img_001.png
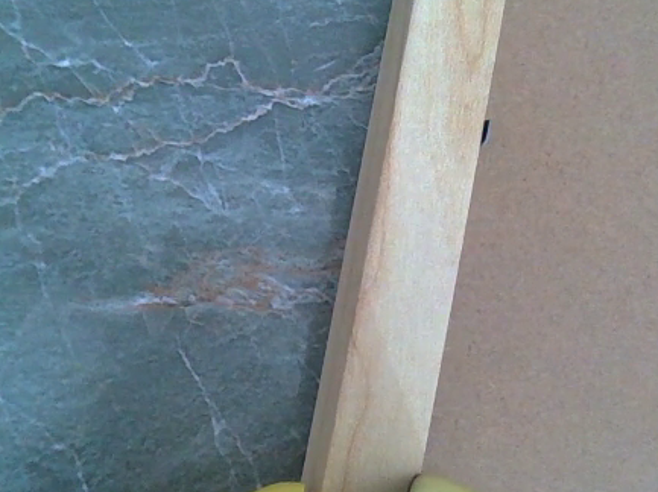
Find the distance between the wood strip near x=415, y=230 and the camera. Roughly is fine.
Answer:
4 inches
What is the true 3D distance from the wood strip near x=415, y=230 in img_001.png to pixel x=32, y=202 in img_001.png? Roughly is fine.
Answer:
2 inches
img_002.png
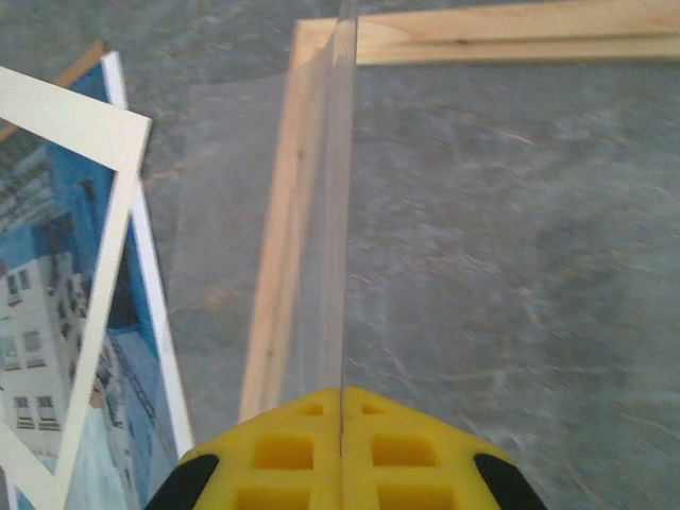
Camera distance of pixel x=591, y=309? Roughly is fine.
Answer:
7 inches
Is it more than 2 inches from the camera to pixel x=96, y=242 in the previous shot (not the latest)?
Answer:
yes
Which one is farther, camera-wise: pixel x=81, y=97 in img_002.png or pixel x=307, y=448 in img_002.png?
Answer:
pixel x=81, y=97 in img_002.png
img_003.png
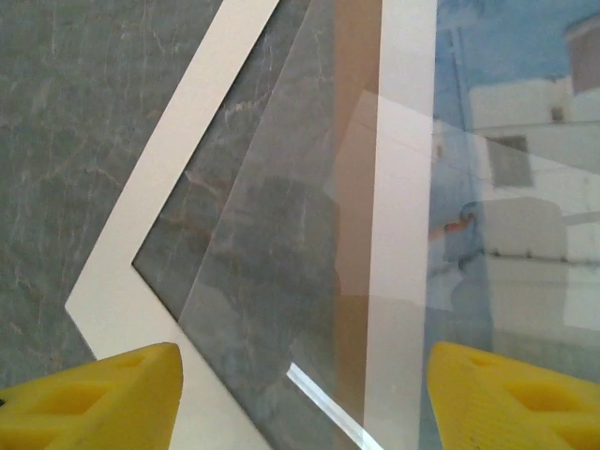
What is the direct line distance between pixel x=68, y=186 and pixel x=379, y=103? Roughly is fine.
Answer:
6 inches
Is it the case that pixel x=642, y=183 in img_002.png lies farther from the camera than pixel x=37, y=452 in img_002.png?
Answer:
no
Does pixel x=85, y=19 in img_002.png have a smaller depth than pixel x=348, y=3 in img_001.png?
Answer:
no
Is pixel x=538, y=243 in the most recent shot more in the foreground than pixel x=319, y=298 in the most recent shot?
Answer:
yes
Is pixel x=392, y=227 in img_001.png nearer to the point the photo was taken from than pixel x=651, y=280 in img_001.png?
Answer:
yes
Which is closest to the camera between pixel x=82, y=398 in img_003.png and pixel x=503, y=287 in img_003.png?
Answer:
pixel x=82, y=398 in img_003.png
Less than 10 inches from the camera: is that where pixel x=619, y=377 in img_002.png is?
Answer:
yes
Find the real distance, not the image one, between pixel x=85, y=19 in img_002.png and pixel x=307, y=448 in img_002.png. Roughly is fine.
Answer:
17 inches
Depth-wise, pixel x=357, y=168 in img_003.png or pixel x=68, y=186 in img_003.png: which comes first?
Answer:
pixel x=357, y=168 in img_003.png
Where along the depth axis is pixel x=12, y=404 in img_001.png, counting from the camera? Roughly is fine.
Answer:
4 inches
